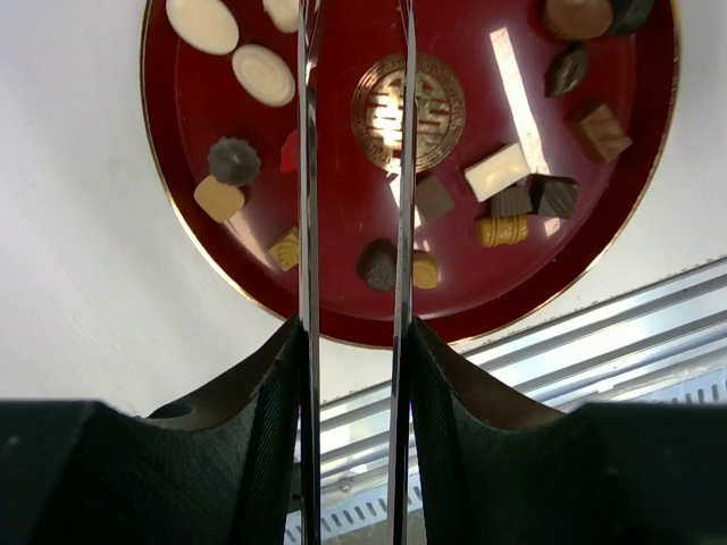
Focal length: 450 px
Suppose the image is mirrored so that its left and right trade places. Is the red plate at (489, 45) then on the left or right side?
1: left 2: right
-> 1
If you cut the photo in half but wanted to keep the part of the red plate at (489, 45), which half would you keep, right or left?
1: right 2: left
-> 1
